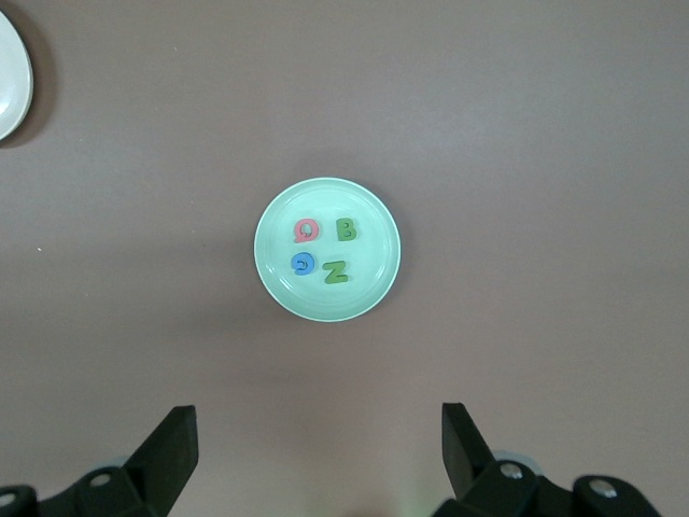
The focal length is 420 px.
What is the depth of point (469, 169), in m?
0.56
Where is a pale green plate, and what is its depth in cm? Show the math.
Position in the image: (326, 245)
Edges: (254, 249), (399, 249)
Apparent size = 399 - 254 = 145 px
Actual size: about 19.7 cm
Distance = focal length * actual size / apparent size = 420 * 19.7 / 145 = 57.1 cm
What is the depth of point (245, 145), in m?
0.57
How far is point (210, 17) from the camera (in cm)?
53.9
